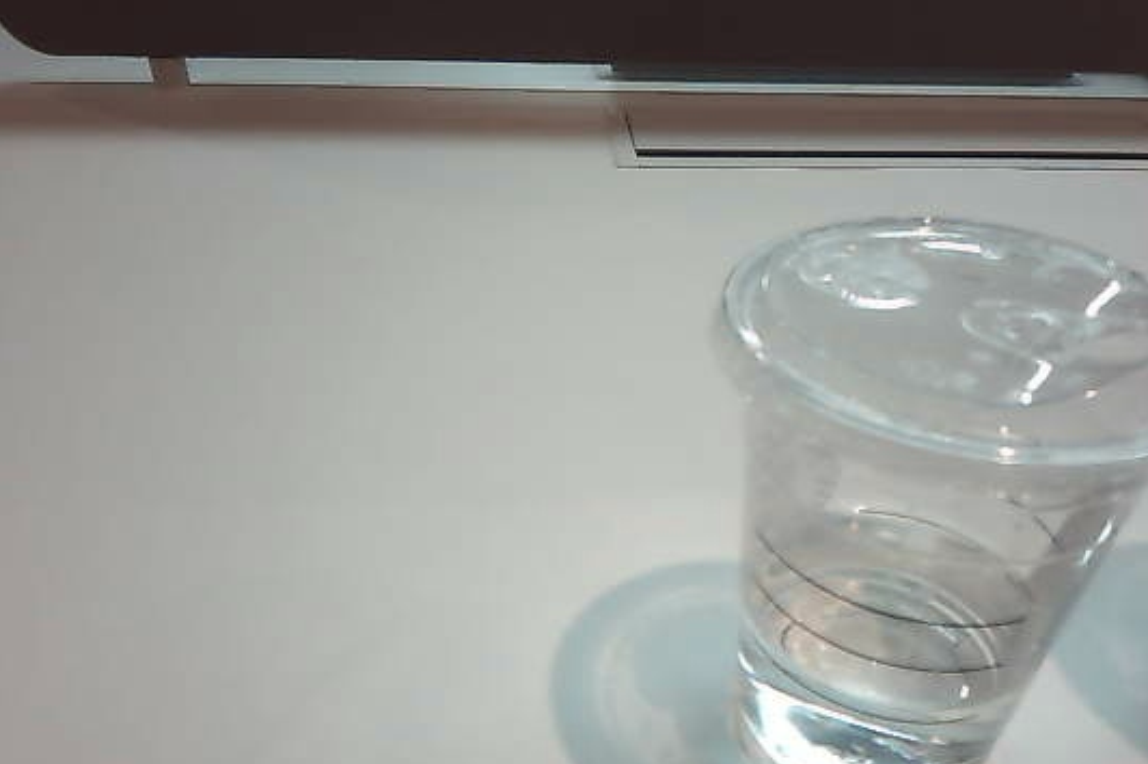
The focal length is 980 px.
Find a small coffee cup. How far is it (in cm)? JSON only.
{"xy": [941, 542], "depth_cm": 18.0}
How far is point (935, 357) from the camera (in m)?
0.18
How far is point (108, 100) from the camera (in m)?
0.66
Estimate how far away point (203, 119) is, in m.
0.63
